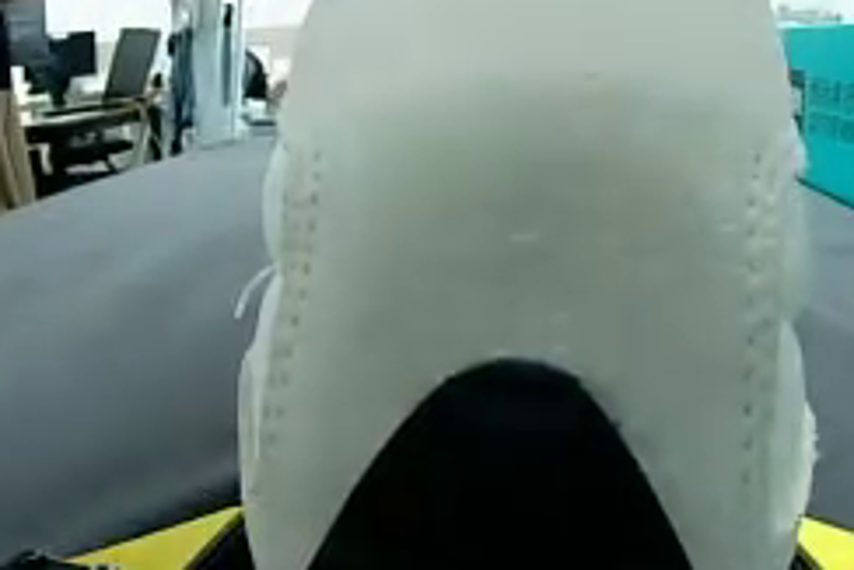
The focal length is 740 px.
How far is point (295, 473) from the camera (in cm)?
8.1
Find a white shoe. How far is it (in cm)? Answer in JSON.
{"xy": [537, 145], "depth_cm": 7.7}
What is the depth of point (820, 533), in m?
0.098
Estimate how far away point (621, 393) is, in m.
0.076
